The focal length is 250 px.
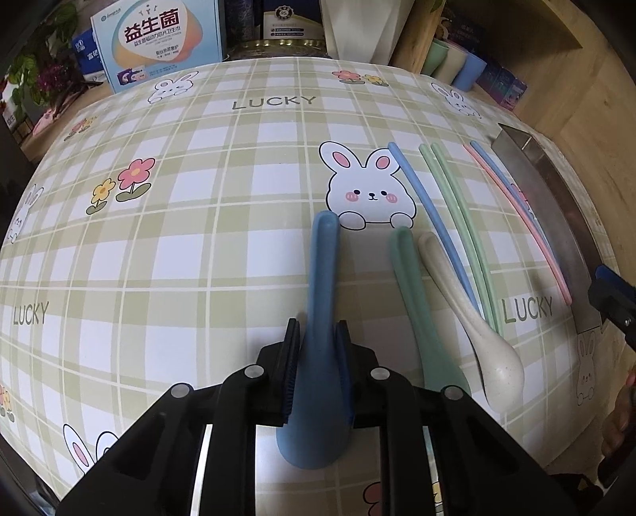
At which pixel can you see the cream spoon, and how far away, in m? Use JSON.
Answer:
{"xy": [473, 322], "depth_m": 0.134}

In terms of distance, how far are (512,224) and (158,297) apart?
309 mm

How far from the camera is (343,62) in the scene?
30.0cm

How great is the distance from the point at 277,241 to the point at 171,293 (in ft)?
0.246

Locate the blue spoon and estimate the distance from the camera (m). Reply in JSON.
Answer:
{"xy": [320, 318], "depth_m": 0.128}

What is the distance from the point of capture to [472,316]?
136 millimetres

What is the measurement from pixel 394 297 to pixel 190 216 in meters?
0.147

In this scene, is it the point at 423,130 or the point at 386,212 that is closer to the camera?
the point at 386,212

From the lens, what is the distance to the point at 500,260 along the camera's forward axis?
0.546 feet

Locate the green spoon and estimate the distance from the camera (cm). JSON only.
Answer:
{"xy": [421, 314], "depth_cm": 13.6}

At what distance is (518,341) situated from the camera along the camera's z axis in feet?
0.454

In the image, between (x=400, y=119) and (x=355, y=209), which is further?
(x=400, y=119)

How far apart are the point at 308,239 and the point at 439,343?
105 millimetres

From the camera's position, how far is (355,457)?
0.338 feet

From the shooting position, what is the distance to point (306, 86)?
245 mm

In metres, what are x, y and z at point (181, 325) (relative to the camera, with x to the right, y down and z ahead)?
(-0.078, 0.036, 0.124)

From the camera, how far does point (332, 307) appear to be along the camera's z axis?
0.133 meters

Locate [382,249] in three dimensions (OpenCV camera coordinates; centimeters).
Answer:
(4.4, -1.0, 15.8)

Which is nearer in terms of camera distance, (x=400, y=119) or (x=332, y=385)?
(x=332, y=385)

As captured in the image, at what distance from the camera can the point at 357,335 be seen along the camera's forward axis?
133 mm
